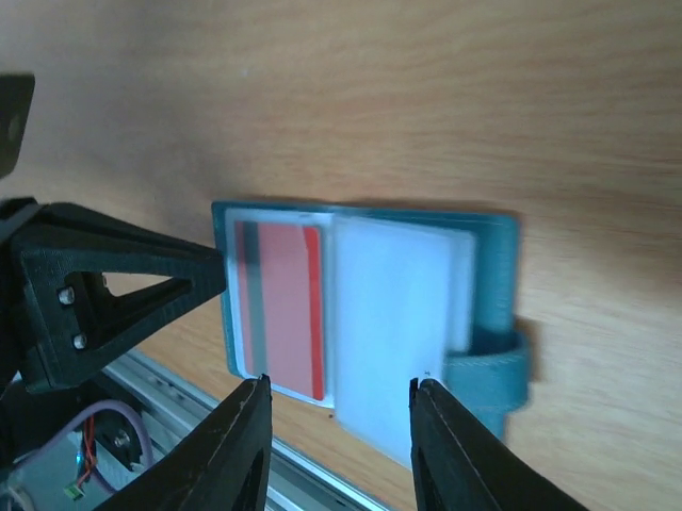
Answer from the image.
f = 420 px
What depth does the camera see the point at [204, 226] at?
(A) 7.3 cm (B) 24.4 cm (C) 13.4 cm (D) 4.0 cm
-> (B) 24.4 cm
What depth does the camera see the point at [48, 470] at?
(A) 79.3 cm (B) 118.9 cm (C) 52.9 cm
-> (C) 52.9 cm
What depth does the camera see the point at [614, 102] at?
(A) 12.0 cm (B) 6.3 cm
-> (A) 12.0 cm
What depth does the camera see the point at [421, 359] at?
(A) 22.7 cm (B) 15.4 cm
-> (B) 15.4 cm
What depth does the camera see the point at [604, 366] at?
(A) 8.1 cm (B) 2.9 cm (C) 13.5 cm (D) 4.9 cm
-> (C) 13.5 cm
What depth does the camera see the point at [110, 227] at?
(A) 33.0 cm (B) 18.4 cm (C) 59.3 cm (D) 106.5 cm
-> (B) 18.4 cm
